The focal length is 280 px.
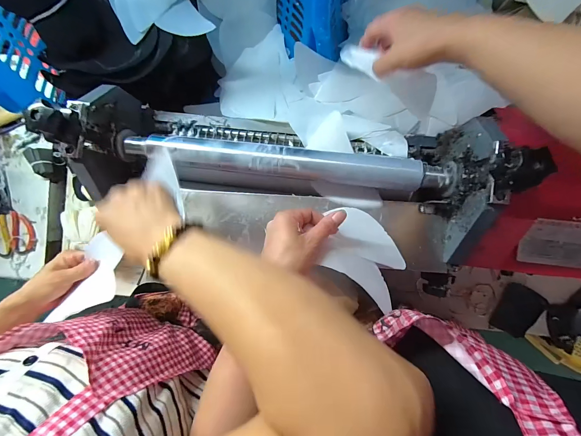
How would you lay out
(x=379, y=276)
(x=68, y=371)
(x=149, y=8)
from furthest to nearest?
1. (x=149, y=8)
2. (x=379, y=276)
3. (x=68, y=371)

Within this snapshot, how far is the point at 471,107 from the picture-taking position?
1.760 feet

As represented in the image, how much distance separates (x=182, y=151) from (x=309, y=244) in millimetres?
218

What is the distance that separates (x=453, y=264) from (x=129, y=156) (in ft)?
1.63

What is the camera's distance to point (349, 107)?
1.809ft

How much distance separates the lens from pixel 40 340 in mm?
345

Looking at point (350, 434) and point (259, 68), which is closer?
point (350, 434)

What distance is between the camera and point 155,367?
1.091 ft

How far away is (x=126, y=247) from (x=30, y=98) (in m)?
0.43

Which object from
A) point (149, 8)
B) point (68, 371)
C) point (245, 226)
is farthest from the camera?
point (149, 8)

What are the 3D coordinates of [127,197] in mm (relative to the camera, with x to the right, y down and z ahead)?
(-158, -19, 271)

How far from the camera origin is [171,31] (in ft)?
1.62

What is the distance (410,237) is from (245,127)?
405 mm

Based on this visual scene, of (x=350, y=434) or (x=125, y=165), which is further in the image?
(x=125, y=165)

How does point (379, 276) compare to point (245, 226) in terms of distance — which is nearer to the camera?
point (379, 276)

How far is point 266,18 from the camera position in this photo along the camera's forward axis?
0.59 meters

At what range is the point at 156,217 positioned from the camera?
0.26 metres

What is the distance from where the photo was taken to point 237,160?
38.4 centimetres

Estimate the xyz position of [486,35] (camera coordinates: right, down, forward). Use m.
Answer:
(0.179, -0.167, 0.256)

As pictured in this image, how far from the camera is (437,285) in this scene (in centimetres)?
42.8

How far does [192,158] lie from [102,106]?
139 millimetres

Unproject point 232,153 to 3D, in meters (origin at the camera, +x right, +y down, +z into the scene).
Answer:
(-0.079, -0.088, 0.379)

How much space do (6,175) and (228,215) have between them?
626 mm
